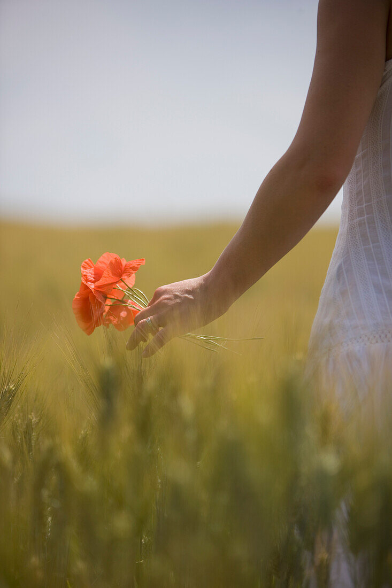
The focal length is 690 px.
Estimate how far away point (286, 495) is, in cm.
60.4
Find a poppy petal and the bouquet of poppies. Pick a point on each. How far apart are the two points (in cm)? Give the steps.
Poppy petal: at (87, 309), depth ≈ 93.3 cm
Bouquet of poppies: at (118, 299), depth ≈ 96.5 cm
Difference across the image ≈ 4.1 cm
Depth difference = 96.5 - 93.3 = 3.2 cm
Total distance = √(difference across the image² + depth difference²) = √(4.1² + 3.2²) = 5.2 cm
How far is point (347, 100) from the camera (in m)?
0.73
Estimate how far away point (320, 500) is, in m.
0.59
